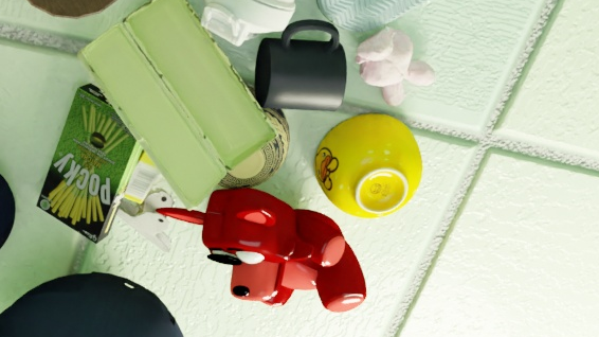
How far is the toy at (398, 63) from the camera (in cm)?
100.5
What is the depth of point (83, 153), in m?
0.996
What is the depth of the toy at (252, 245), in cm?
103.3
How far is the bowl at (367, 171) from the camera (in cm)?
105.1
